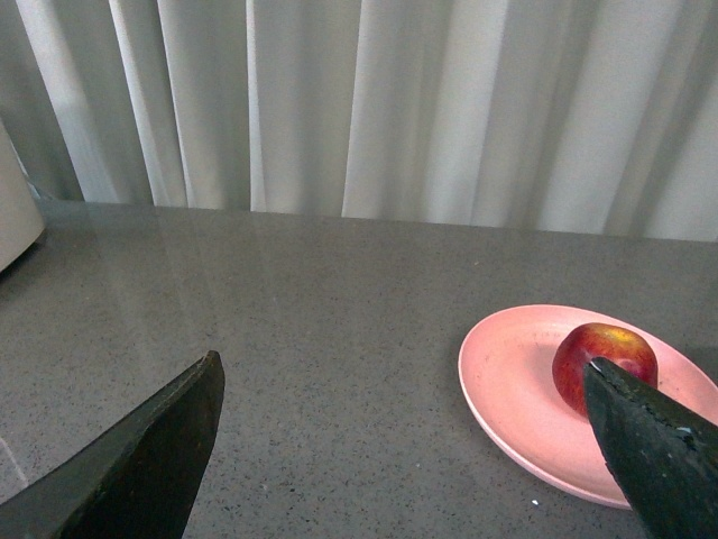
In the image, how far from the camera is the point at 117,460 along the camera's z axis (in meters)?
0.07

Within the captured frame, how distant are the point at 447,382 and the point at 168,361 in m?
0.28

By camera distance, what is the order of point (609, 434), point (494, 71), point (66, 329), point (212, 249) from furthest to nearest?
point (212, 249) > point (494, 71) > point (66, 329) > point (609, 434)

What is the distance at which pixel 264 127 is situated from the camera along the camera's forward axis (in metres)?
0.65

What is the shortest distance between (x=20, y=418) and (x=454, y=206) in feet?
1.94

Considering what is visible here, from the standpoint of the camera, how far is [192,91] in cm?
63.9

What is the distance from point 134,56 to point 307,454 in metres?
0.58

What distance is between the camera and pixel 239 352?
0.46 m

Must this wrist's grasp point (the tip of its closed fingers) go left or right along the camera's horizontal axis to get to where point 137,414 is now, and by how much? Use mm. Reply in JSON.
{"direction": "left", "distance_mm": 47}

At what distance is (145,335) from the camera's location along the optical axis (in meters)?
0.48

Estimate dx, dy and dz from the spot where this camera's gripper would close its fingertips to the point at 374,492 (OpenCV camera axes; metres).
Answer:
(0.003, 0.138, 0.226)

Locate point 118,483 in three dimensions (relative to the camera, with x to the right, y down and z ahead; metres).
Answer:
(-0.035, 0.030, 0.065)

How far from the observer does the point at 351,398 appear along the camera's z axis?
0.40 m

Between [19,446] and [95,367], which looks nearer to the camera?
[19,446]

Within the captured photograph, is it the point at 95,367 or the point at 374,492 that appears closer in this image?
the point at 374,492

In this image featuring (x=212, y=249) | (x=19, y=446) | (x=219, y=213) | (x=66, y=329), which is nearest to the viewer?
(x=19, y=446)

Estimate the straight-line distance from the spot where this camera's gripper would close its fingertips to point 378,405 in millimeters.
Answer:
310

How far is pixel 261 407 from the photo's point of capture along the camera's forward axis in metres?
0.40

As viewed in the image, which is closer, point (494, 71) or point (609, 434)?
point (609, 434)

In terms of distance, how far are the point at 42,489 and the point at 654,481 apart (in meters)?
0.10

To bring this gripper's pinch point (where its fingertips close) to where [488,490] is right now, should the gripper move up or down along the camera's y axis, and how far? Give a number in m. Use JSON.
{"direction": "down", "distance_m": 0.137}

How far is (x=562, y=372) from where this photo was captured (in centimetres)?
38.2

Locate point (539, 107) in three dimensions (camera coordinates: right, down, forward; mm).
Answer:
(251, -234, 618)

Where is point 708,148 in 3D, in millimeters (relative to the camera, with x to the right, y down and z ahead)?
(493, -179, 625)

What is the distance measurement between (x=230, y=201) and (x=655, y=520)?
2.497 feet

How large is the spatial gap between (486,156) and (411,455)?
45.6 centimetres

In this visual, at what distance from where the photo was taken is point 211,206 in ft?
2.49
